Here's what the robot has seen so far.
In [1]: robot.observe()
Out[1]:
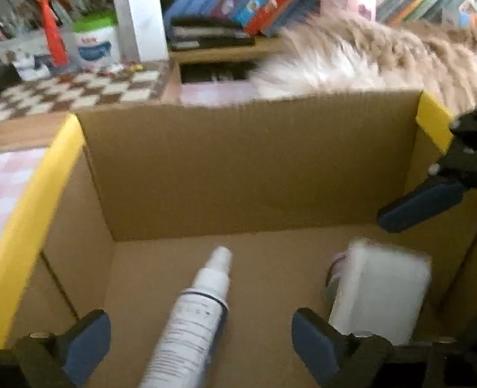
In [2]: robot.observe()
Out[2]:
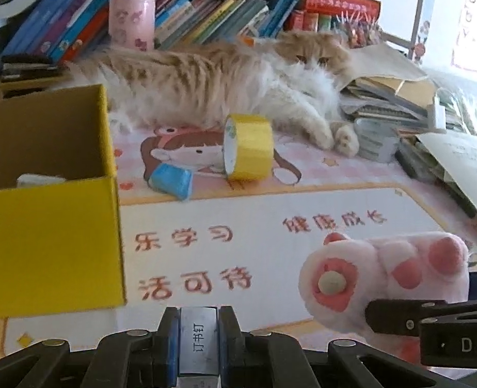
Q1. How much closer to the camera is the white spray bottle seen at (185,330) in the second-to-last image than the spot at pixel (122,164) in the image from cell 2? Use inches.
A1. 11.0

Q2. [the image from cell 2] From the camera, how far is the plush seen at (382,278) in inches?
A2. 7.9

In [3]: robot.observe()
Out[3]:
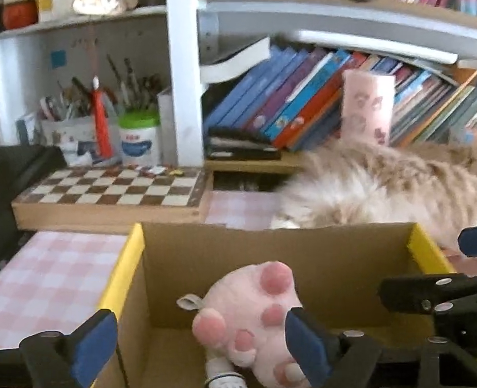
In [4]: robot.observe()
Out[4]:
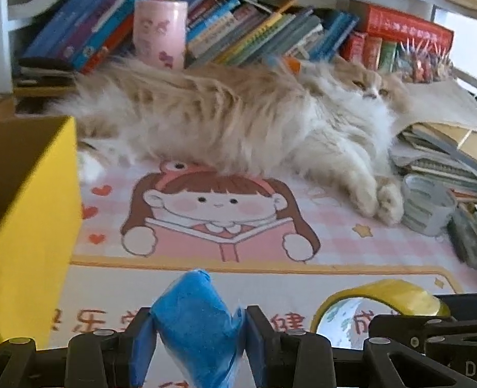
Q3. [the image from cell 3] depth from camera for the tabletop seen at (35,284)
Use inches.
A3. 15.3

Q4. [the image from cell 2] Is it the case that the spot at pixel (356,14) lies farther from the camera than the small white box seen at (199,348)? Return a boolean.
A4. true

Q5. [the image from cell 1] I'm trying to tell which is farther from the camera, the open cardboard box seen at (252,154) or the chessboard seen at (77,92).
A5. chessboard

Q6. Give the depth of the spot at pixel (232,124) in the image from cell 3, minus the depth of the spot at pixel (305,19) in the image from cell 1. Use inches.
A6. 4.8

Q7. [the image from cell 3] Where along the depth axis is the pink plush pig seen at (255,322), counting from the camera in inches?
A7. 10.1

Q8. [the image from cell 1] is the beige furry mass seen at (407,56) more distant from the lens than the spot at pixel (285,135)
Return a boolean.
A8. true

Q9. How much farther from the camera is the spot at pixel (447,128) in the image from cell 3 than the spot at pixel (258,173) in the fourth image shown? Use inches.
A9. 5.8

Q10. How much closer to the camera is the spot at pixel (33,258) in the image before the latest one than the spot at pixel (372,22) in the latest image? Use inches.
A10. 9.1

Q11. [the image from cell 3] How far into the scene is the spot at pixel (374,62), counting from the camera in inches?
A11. 24.2

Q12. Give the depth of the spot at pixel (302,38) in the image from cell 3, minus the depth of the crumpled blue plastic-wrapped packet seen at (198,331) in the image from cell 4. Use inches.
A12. 17.5

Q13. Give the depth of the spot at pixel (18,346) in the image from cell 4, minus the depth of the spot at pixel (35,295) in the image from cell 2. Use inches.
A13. -6.5

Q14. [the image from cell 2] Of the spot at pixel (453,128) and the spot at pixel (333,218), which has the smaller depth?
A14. spot at pixel (333,218)

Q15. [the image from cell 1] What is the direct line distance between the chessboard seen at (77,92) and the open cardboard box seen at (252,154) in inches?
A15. 11.6

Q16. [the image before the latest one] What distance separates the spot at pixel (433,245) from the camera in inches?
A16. 10.5

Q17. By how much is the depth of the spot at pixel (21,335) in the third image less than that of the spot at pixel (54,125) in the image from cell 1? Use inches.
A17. 3.5

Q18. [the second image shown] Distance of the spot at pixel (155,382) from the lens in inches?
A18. 3.5

